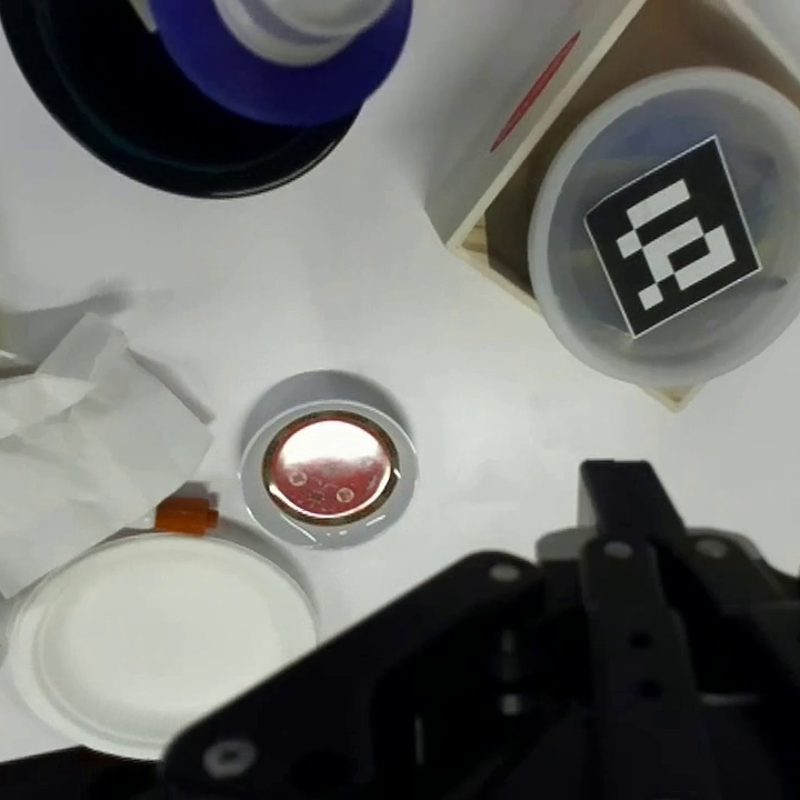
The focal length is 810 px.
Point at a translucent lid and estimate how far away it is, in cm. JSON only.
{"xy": [686, 107], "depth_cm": 29.5}
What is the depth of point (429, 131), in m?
0.349
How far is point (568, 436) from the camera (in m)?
0.434
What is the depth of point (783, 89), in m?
0.320
